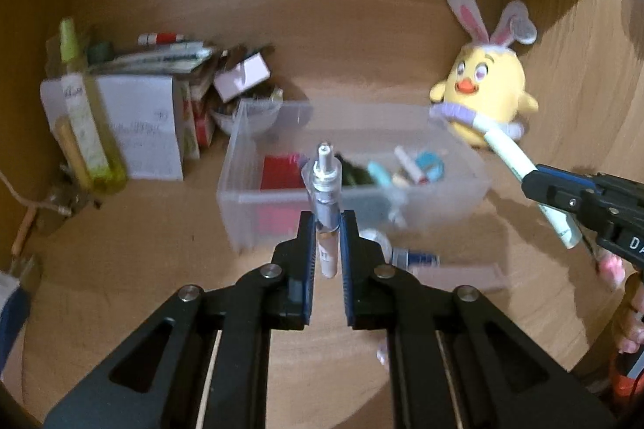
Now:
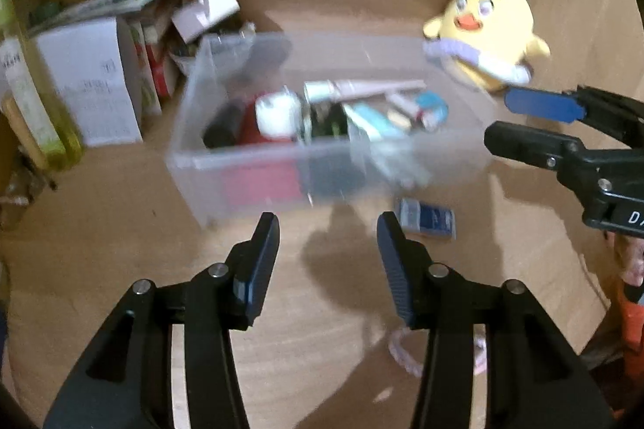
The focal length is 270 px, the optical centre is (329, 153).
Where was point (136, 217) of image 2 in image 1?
[176, 240]
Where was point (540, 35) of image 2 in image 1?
[531, 92]
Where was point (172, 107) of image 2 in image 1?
[208, 155]
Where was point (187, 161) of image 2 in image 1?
[231, 195]
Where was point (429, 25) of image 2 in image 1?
[435, 89]
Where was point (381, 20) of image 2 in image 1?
[392, 86]
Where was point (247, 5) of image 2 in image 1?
[276, 72]
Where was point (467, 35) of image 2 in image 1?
[465, 98]
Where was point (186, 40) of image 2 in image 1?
[225, 100]
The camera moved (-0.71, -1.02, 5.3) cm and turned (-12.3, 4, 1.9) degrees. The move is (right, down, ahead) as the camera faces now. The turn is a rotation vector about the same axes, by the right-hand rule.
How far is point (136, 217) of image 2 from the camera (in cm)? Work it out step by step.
Match in image 1: (176, 240)
Lens distortion: too large to triangulate
Depth by eye ≈ 17.3 cm
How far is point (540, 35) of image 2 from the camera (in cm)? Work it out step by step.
Match in image 1: (531, 92)
Lens distortion: too large to triangulate
Depth by eye ≈ 29.5 cm
